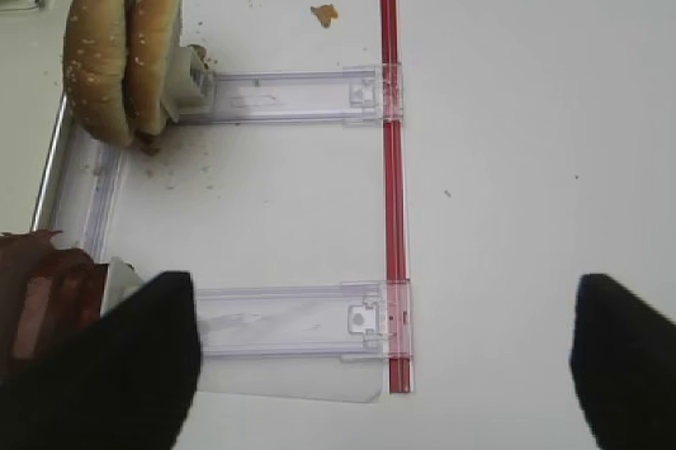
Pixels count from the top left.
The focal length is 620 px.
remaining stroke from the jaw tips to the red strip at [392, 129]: 24.8 centimeters
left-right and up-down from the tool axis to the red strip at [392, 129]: Right by 0.5 centimeters, then down by 5.1 centimeters
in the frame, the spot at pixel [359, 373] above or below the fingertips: Below
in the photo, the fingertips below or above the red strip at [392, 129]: Below
